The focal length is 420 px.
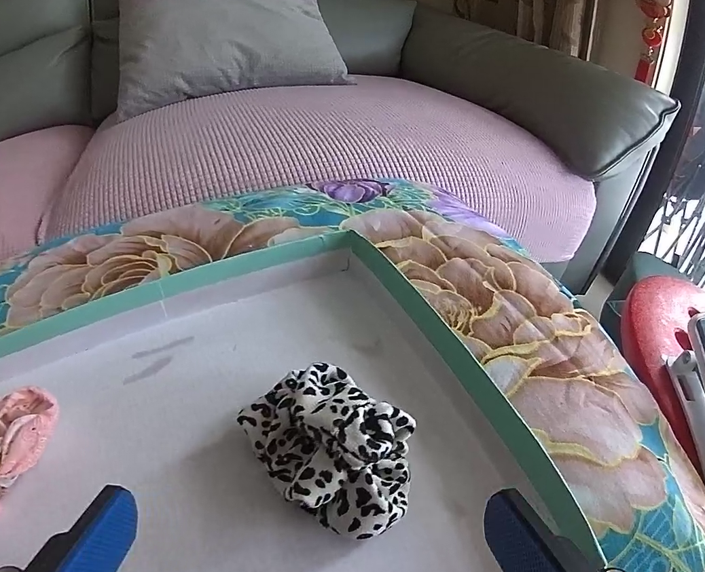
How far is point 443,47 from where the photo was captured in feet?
2.78

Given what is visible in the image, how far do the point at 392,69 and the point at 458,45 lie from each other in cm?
17.5

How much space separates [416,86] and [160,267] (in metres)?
0.69

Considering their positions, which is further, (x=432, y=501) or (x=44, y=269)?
(x=44, y=269)

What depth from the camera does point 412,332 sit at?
0.23m

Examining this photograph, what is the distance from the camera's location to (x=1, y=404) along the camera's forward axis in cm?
14.4

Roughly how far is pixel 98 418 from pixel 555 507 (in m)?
0.22

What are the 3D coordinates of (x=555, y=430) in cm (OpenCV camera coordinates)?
(10.3, 6.6, 18.2)

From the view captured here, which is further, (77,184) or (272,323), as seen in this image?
(77,184)

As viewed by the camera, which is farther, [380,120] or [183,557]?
[380,120]

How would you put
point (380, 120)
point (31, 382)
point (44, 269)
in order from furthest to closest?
point (380, 120) > point (44, 269) > point (31, 382)

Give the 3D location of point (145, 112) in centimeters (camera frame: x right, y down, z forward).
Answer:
(-32.9, -30.7, 59.5)

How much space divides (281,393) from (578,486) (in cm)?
14.4

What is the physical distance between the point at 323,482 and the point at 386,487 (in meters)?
0.02

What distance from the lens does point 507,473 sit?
0.549 feet

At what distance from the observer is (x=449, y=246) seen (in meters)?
0.31

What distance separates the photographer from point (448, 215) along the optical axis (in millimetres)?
352

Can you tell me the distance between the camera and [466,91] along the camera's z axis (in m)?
0.78

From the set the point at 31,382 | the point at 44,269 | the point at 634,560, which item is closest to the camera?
the point at 634,560

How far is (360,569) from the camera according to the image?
13.6 centimetres

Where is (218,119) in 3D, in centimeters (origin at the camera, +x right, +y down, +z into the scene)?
(-17.5, -23.8, 52.5)

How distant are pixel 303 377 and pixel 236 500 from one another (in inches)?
2.38

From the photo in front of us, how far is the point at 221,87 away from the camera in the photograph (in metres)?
0.63
